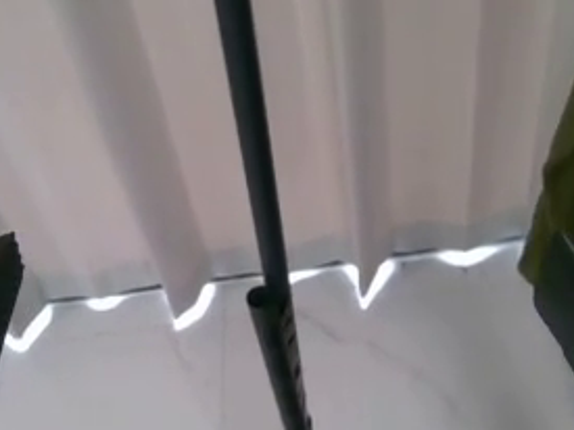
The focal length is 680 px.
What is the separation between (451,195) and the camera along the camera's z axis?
56.05 inches

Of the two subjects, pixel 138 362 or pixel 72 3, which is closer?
pixel 72 3

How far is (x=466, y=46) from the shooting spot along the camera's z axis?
47.21 inches

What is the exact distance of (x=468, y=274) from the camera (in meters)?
1.50

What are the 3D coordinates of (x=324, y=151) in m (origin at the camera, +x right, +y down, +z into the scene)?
(0.070, -0.121, 1.353)

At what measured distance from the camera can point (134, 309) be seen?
60.27 inches

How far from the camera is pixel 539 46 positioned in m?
1.22

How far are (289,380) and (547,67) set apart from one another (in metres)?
0.88

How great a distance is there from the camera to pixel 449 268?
150.1 cm

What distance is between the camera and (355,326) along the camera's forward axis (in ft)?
4.73

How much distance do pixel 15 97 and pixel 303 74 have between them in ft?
1.70

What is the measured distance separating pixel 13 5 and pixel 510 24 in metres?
0.81

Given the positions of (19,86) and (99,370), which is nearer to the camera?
(19,86)

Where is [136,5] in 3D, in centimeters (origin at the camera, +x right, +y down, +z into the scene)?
(-25.2, -34.7, 113.3)

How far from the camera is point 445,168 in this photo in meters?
1.38

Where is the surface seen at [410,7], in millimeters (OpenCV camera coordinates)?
(198, -337, 1156)

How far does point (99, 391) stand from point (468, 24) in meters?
1.01

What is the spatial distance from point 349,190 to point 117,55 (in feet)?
1.72

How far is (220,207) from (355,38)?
47.4 cm

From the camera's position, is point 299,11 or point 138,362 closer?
point 299,11

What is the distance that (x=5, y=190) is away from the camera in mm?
1351
